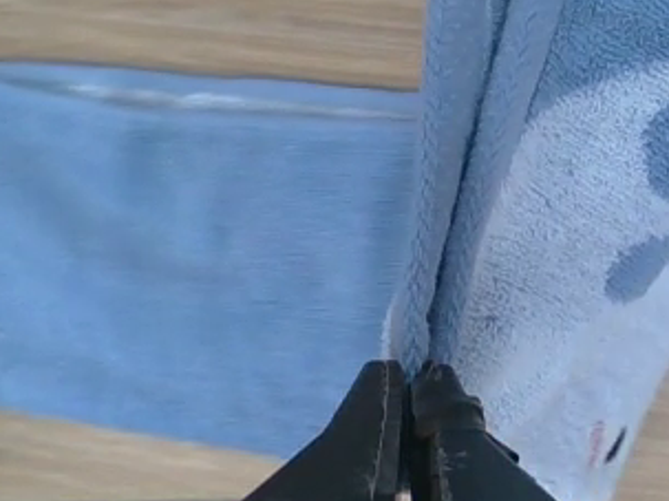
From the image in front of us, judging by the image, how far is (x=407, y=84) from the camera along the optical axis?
0.277 m

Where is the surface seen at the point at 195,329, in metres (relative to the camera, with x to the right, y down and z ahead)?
(-0.048, 0.028, 0.309)

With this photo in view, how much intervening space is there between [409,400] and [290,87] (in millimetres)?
183

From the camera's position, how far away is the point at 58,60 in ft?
1.000

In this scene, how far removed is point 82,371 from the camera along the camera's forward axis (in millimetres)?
324

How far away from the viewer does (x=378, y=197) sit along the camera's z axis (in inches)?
11.21

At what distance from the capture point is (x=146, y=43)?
0.296 m

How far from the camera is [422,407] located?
0.381ft

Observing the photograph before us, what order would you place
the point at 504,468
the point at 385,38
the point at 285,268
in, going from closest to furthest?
the point at 504,468 < the point at 385,38 < the point at 285,268

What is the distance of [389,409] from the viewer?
116mm

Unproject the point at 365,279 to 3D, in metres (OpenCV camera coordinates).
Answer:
(0.011, 0.010, 0.291)

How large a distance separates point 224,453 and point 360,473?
0.763 feet

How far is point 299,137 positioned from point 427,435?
194 mm

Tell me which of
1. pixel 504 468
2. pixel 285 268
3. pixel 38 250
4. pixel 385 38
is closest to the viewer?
pixel 504 468

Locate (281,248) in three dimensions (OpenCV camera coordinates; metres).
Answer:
(-0.017, 0.000, 0.296)

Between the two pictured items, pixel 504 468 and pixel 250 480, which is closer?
pixel 504 468

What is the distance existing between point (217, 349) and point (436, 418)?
0.674ft

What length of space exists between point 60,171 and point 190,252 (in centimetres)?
5.4

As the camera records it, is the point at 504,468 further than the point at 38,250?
No

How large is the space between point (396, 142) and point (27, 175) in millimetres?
132

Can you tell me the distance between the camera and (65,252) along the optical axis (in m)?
0.317

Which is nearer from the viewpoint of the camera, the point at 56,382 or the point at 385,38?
the point at 385,38

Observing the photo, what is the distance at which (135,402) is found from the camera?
1.053ft
